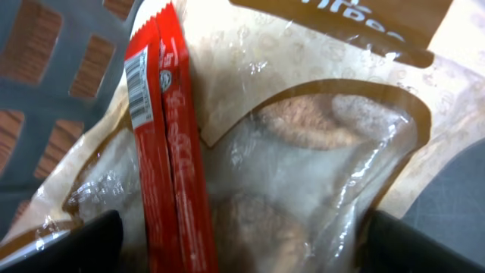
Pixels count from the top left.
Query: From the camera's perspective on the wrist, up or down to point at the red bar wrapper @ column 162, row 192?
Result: Needs to go up.
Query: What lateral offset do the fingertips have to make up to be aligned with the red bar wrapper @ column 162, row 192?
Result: Just about 0.9 inches to the left.
